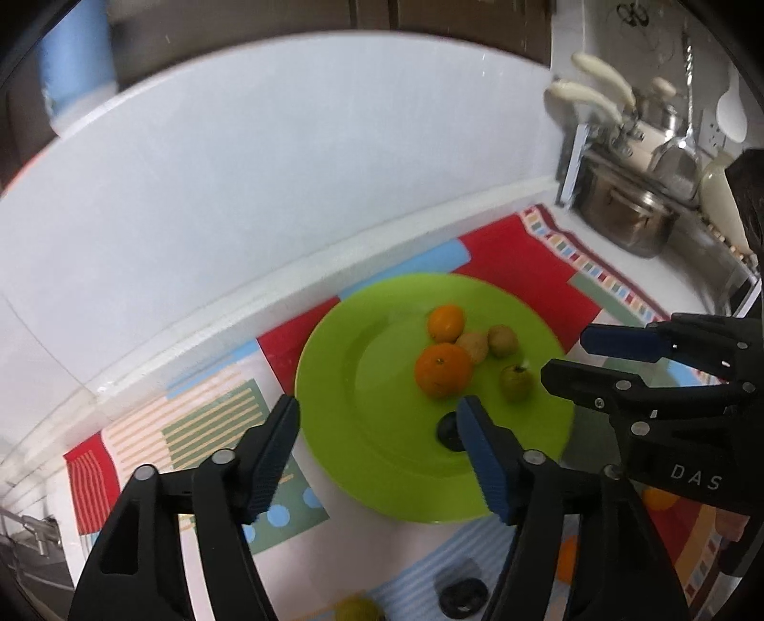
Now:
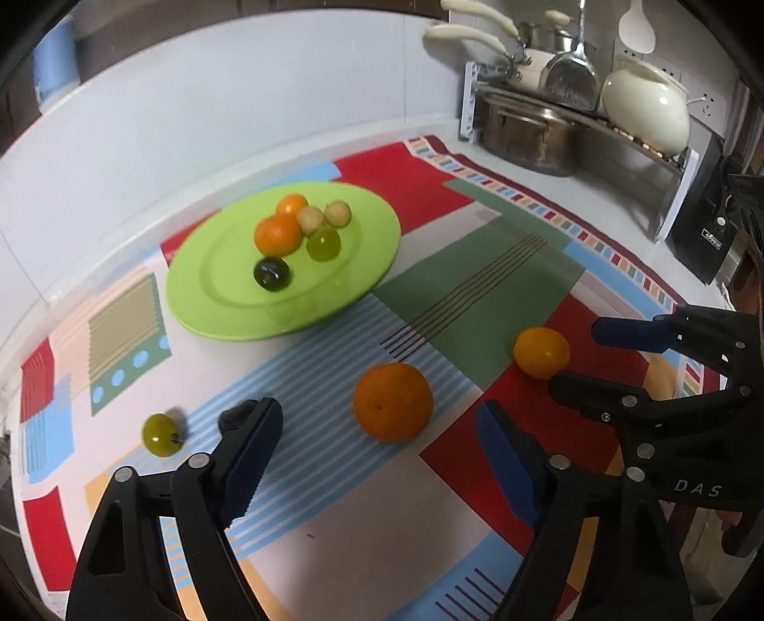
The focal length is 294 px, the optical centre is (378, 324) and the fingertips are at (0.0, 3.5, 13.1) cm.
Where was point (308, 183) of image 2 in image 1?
[445, 276]
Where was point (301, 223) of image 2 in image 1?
[468, 351]
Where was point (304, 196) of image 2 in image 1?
[462, 310]
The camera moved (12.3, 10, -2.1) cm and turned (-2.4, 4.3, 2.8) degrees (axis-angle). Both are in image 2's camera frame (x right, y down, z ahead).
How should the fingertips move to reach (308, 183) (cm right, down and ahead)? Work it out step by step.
In image 1: (445, 276)
Lens distortion: too large to triangulate
Depth ~ 30.0 cm
Right of the camera ~ -8.0 cm
Down from the camera ~ -15.9 cm
From the fingertips = (right, down, depth) - fingertips = (-8.0, -15.9, 30.0) - (0.0, 3.5, 13.1) = (-8.0, -19.4, 16.9) cm
Is that point where the fingertips would close? no
